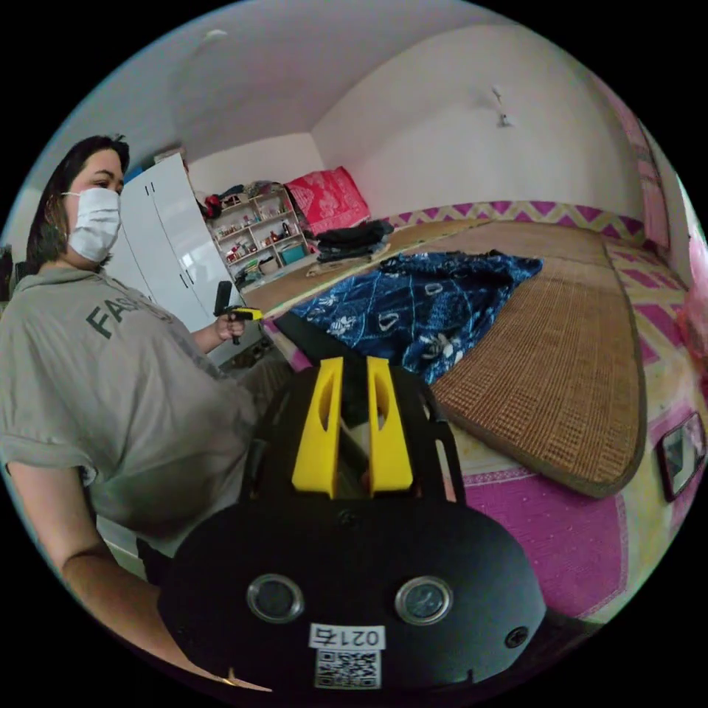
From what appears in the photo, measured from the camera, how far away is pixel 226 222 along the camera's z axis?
2421 millimetres

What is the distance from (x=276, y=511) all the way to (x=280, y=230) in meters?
3.734

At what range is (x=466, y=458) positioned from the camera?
199 mm

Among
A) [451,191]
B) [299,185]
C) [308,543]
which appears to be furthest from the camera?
[299,185]

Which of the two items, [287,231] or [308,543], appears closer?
[308,543]

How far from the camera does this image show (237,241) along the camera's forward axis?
267.6cm

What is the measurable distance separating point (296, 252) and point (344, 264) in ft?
8.393

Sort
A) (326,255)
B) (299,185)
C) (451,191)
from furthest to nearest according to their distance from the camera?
(299,185) > (451,191) > (326,255)

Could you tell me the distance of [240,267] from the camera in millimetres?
2822

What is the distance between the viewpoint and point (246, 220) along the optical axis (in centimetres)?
259.5

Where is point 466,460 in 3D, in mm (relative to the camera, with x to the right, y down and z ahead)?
(121, 110, 197)

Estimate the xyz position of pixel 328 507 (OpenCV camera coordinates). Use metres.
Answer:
(-0.008, 0.040, 0.048)

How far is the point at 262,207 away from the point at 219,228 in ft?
2.497

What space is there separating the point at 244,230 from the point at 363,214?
1.911m

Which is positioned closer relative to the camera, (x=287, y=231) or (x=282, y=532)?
(x=282, y=532)

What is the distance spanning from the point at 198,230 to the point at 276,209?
1.357 m

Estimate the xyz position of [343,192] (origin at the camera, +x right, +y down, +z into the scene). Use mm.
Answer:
(-218, -2652, 2707)

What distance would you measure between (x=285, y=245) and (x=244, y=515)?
3.695 metres

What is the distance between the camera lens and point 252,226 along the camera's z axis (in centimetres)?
264.7

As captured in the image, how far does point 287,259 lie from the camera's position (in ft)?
10.014

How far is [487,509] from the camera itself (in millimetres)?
148

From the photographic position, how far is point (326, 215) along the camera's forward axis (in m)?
2.741

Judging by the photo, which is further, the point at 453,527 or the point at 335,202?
the point at 335,202
